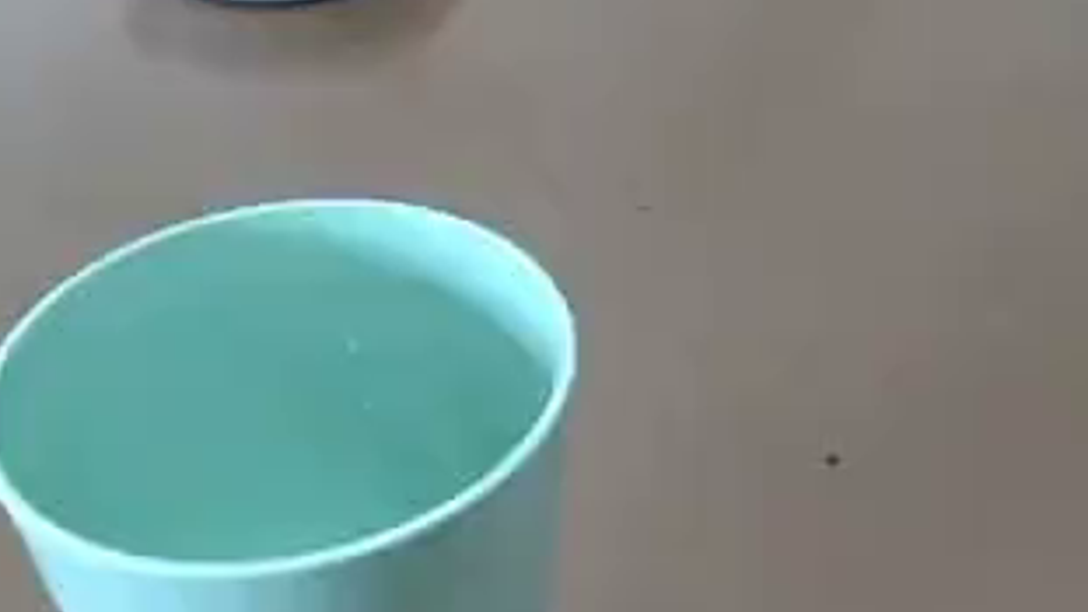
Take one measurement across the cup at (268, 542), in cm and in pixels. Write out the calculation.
Actual span: about 6.8 cm
Edges: (11, 517), (551, 570)
Span in the image = sqrt((551 - 11)^2 + (570 - 517)^2) = 543 px
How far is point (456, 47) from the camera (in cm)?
44.4
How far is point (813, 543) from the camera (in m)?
0.257
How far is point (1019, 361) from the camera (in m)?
0.300
